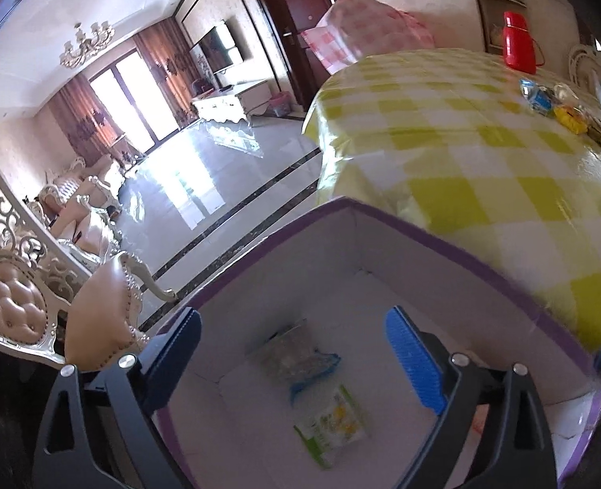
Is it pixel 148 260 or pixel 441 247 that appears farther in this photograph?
pixel 148 260

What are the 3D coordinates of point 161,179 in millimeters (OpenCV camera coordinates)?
(-1787, -847, 2701)

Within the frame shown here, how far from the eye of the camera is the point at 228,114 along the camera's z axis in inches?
116.56

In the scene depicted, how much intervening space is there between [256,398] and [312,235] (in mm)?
179

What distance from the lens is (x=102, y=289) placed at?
74.4 centimetres

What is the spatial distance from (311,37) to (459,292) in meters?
1.331

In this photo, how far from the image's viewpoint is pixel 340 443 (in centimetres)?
16.4

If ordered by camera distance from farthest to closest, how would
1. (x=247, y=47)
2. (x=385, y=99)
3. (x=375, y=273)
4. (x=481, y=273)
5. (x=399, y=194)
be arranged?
(x=247, y=47), (x=385, y=99), (x=375, y=273), (x=399, y=194), (x=481, y=273)

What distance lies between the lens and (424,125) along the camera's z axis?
0.823 feet

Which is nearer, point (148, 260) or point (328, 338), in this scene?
point (328, 338)

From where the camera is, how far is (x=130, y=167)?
12.041ft

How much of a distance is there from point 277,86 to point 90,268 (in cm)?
275.1

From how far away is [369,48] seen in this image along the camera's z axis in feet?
2.968

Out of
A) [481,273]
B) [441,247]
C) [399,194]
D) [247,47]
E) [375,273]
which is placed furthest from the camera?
[247,47]

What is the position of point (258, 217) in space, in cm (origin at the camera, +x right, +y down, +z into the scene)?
(-26.9, -17.2, 154.6)

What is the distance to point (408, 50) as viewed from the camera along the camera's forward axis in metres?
0.884

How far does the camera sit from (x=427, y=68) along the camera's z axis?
44.7cm

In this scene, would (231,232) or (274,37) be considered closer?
(231,232)

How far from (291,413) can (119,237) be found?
8.480 ft

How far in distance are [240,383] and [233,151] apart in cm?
255.1

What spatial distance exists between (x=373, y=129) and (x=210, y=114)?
13.204 ft

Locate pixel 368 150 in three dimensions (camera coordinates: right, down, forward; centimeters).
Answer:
(7.4, -10.2, 24.3)

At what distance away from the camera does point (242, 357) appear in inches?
9.79
